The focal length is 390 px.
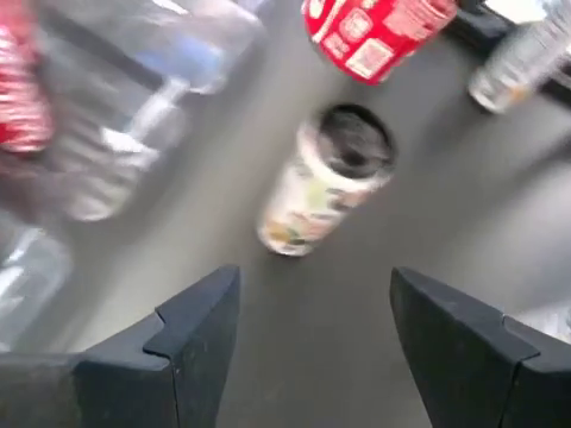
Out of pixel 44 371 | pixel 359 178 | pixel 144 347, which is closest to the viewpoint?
pixel 44 371

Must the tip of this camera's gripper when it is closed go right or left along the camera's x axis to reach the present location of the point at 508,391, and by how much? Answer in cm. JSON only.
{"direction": "right", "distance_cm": 2.6}

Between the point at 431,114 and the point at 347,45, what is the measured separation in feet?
1.010

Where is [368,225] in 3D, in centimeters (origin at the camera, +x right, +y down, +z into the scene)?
(8.6, 1.2, 40.4)

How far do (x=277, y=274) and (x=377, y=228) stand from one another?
0.121m

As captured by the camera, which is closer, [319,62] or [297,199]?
[297,199]

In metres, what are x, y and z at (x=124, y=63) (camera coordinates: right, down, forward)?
(-0.170, -0.159, 0.403)

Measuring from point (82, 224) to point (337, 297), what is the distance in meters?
0.238

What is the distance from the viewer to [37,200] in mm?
327

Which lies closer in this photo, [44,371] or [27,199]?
[44,371]

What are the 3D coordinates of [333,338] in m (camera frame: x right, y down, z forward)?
(0.043, 0.112, 0.348)

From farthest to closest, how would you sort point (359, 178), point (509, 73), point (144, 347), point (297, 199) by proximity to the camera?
point (509, 73), point (297, 199), point (359, 178), point (144, 347)

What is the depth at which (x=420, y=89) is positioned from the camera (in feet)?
1.668

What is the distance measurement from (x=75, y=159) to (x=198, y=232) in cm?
13.1

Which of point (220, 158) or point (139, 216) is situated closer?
point (139, 216)

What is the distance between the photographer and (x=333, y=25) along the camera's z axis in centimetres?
22.4

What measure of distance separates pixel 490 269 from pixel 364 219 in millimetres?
152

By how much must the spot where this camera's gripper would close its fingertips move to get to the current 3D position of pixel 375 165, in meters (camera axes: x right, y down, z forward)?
(0.046, -0.050, 0.127)

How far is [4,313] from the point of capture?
0.947 feet

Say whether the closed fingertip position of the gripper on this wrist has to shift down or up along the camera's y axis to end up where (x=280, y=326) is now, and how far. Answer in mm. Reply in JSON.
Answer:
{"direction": "down", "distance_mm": 79}

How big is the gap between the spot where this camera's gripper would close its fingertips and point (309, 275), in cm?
26.0

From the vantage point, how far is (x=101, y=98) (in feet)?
1.250

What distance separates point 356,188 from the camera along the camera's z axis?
0.769 ft

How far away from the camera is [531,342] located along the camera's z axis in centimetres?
6.4

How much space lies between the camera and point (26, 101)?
0.940ft

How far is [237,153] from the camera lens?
1.308 ft

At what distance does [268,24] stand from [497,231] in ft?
1.224
